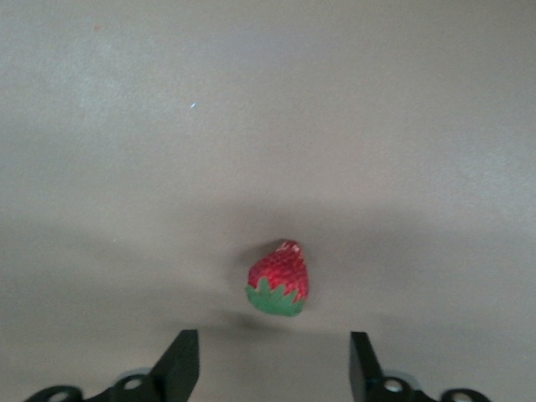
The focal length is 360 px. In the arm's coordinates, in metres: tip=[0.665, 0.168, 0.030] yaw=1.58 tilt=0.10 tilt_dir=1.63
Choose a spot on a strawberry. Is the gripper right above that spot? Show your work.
Strawberry: pixel (278, 280)
Going straight down, the gripper lands at: (274, 319)
Gap right in the image ≈ 0.001 m
Gap up in the image ≈ 0.030 m
Image right, in the arm's axes = (cos(yaw), sin(yaw)) = (cos(1.58), sin(1.58)) = (-0.009, 1.000)
Image up, in the arm's axes = (-sin(yaw), cos(yaw)) = (-1.000, -0.009)
Move = gap right × image right + gap up × image up = 0.001 × (-0.009, 1.000) + 0.030 × (-1.000, -0.009) = (-0.030, 0.001) m
Goal = tip + move = (0.665, 0.168) + (-0.030, 0.001) = (0.635, 0.169) m
Length of the move = √((-0.030)² + 0.001²) = 0.030 m
Lined up (within 0.02 m)? 0.030 ≥ 0.02, so no
